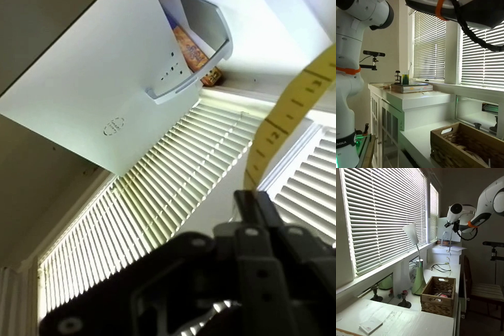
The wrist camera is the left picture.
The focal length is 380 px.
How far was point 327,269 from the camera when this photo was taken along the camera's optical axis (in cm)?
9.7

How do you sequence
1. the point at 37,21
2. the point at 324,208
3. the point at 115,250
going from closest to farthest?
the point at 324,208
the point at 115,250
the point at 37,21

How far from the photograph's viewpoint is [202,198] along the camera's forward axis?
35.08 inches

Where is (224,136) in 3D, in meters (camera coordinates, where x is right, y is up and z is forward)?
(0.150, 0.083, 0.993)

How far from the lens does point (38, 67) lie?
25.89 inches

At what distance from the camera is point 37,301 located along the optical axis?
48.29 inches

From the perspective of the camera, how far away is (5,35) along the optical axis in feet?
4.936

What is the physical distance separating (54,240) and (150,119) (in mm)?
675

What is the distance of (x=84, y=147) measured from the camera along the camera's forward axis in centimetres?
91.4

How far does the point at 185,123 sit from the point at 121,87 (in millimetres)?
383

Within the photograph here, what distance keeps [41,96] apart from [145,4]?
25.8 cm

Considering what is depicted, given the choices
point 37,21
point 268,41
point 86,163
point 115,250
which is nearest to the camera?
point 268,41

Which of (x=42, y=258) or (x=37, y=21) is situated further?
(x=37, y=21)

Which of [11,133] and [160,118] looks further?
[11,133]

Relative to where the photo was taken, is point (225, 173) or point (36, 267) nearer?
point (225, 173)

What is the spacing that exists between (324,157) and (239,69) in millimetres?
433

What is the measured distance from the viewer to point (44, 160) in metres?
1.675

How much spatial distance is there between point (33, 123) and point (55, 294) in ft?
2.146

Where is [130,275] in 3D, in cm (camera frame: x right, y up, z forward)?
(-1.0, -2.9, 10.2)

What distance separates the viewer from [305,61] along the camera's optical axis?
728 mm

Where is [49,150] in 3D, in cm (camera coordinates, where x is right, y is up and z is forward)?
(-51.4, 7.6, 166.9)

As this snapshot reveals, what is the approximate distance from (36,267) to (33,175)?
18.21 inches

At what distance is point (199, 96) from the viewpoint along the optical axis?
1.207m
